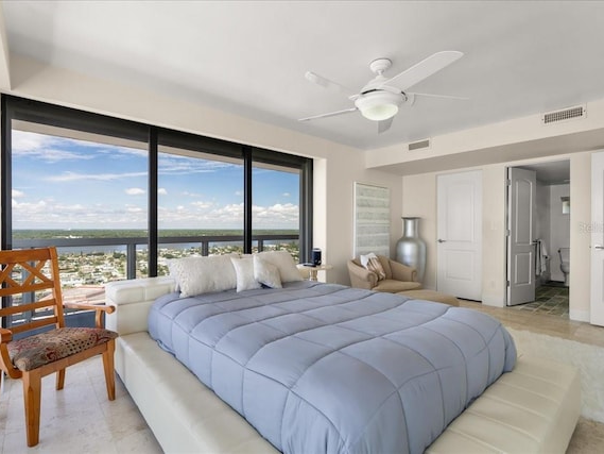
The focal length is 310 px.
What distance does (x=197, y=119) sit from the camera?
340 cm

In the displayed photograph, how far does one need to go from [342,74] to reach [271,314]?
6.77 ft

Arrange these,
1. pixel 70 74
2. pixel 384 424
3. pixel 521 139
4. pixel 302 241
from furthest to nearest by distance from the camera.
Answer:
1. pixel 302 241
2. pixel 521 139
3. pixel 70 74
4. pixel 384 424

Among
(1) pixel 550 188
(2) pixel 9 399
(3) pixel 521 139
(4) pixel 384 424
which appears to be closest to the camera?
(4) pixel 384 424

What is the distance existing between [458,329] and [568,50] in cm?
225

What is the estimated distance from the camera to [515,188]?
198 inches

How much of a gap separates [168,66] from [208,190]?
1801mm

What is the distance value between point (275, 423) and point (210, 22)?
7.55 feet

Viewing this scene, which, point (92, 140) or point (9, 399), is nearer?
point (9, 399)

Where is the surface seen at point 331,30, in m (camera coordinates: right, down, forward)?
(0.20, -1.32, 2.12)

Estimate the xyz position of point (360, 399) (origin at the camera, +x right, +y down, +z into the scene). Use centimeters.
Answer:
(21, 62, 114)

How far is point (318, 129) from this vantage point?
4242mm

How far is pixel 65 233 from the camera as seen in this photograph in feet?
9.69

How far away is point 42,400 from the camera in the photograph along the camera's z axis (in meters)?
2.13

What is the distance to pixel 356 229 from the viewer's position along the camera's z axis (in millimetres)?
5114

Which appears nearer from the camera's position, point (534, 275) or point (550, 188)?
point (534, 275)

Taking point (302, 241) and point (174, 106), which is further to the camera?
point (302, 241)

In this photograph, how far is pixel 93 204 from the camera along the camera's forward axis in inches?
127

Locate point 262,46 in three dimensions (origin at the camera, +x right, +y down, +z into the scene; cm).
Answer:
(-29, -132, 229)

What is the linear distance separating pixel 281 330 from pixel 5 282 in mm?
2104

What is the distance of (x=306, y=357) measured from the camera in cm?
138

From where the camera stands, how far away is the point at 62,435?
1790 millimetres

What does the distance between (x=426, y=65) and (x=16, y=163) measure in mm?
3433
